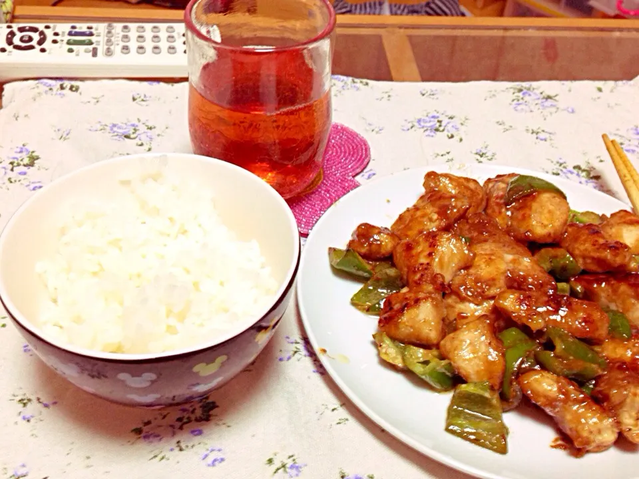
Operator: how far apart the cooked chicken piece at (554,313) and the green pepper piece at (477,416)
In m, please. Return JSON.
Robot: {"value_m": 0.058}
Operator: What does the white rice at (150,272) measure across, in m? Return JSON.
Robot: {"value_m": 0.089}
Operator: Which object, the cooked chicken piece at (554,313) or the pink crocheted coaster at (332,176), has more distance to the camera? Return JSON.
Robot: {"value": "pink crocheted coaster"}
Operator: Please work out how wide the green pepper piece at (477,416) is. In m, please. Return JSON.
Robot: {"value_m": 0.023}
